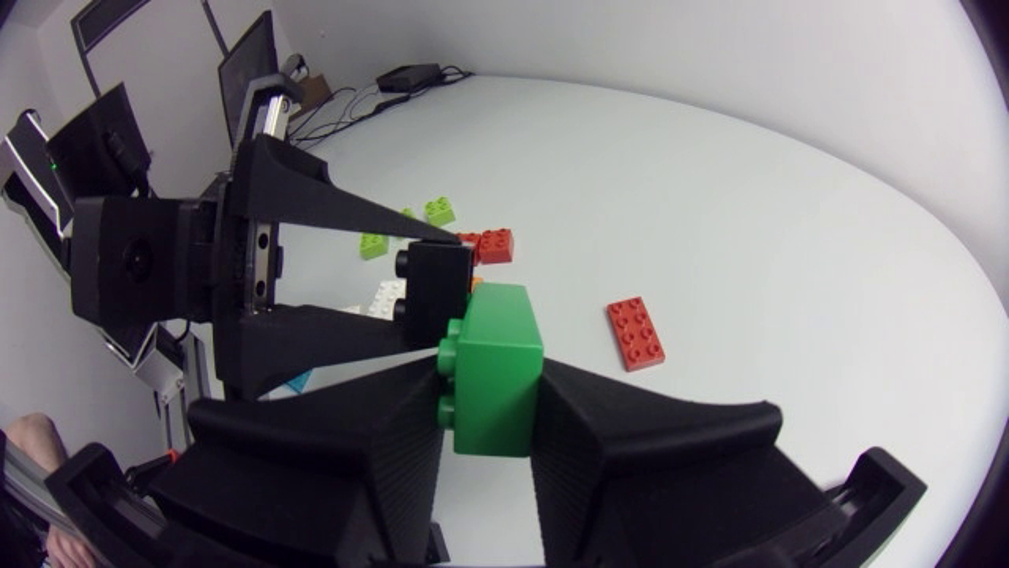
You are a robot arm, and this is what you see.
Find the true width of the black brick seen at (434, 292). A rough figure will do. 2 centimetres
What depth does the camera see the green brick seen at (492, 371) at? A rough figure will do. 8 centimetres
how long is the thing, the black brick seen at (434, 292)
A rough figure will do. 3 centimetres
